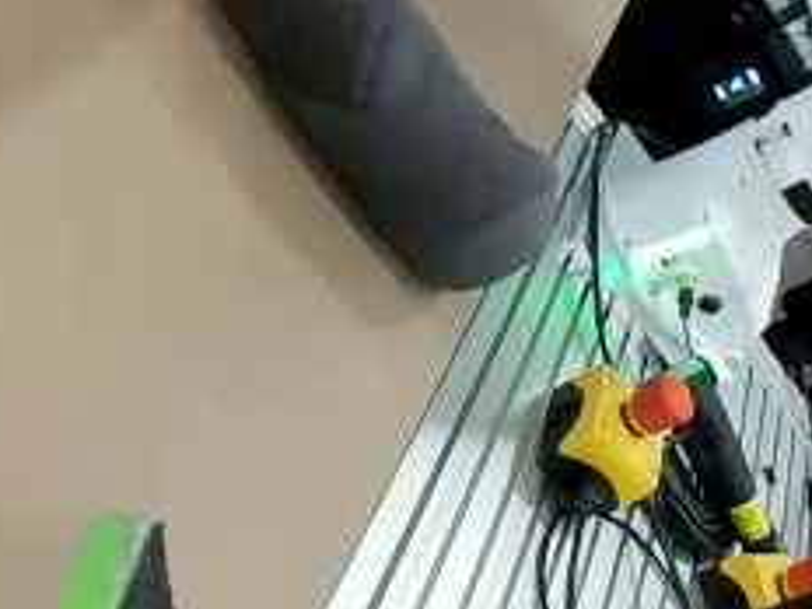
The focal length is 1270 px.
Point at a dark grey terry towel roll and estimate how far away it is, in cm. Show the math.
Position in the image: (456, 197)
Opposite edges: (308, 136), (441, 40)
Apparent size = √((441 - 308)² + (136 - 40)²) = 164 px
Real size ≈ 7.5 cm
Distance from the camera = focal length × real size / apparent size = 1270 × 7.5 / 164 = 58.1 cm
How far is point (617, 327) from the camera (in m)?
1.060
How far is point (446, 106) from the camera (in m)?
0.572
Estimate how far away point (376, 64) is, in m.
0.554
